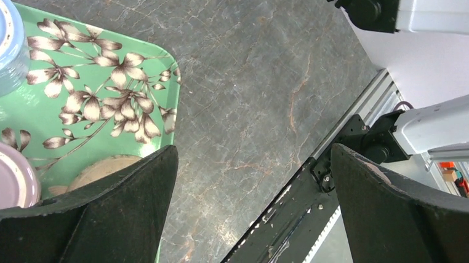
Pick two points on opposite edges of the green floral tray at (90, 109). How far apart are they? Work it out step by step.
Actual size ~ 19.6 cm
Edges: (65, 186), (105, 30)
Size in the image = sqrt((105 - 65)**2 + (186 - 30)**2) = 161 px
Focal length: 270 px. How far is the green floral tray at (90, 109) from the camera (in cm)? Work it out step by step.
Depth = focal length * actual size / size in the image = 270 * 19.6 / 161 = 32.9 cm
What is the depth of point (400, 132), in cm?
41.6
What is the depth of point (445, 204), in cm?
6.6
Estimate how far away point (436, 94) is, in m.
0.675
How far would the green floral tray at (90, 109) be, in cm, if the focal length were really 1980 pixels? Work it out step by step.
Depth = focal length * actual size / size in the image = 1980 * 19.6 / 161 = 241.0 cm
